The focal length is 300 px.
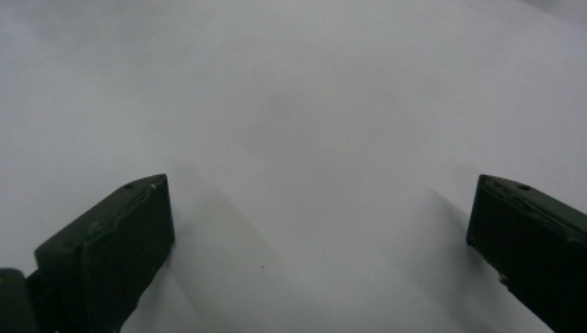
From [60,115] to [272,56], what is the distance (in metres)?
0.089

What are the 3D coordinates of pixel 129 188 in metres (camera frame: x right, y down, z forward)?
(-0.043, 0.005, 0.078)

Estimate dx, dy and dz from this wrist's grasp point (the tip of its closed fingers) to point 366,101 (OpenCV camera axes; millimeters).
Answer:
(21, -34, 8)

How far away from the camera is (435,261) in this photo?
9.5cm

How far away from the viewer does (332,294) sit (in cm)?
9.1

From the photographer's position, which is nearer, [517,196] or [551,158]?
[517,196]

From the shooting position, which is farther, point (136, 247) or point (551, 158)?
point (551, 158)

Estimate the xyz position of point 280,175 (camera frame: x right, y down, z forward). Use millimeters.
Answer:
(-4, 3, 108)

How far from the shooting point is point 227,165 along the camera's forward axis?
0.109 meters

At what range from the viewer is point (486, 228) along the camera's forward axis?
0.255ft

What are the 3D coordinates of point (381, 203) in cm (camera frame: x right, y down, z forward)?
(3.1, 1.2, 10.3)

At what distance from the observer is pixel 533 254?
6.5cm

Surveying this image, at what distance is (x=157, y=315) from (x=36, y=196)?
0.203 feet

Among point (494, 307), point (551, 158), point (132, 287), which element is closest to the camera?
point (132, 287)

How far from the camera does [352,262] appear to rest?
9.5 cm

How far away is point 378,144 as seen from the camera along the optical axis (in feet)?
0.369

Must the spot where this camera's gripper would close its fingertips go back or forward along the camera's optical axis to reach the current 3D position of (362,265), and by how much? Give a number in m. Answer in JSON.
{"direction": "back", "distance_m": 0.018}

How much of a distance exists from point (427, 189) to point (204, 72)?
100mm

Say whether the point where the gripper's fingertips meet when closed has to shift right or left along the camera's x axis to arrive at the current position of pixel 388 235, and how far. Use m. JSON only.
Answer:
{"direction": "right", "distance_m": 0.022}

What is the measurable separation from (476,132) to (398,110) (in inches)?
1.21

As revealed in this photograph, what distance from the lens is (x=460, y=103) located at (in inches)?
4.73

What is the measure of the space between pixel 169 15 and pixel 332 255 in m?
0.131

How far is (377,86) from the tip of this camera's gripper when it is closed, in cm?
5.0

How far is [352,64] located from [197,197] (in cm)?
8.4

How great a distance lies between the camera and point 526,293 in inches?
2.67

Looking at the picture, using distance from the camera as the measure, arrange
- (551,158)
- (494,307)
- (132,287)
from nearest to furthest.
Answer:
(132,287) → (494,307) → (551,158)

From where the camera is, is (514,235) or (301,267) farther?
(301,267)
